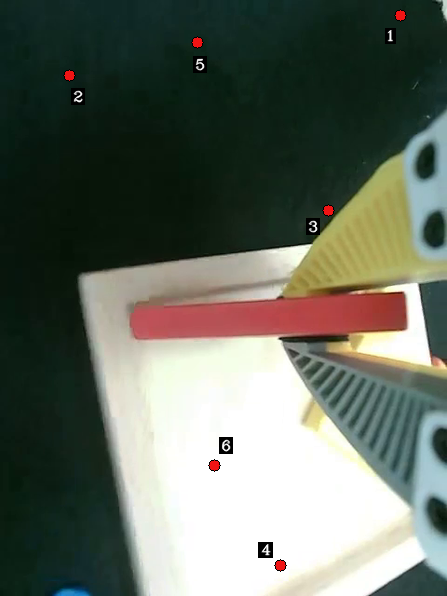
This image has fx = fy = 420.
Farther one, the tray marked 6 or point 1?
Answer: point 1
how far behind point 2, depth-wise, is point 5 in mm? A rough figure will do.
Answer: 20
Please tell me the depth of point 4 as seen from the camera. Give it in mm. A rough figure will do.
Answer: 137
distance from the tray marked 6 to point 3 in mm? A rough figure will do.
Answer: 96
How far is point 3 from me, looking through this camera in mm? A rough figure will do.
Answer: 155
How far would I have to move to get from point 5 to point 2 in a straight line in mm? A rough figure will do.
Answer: 44
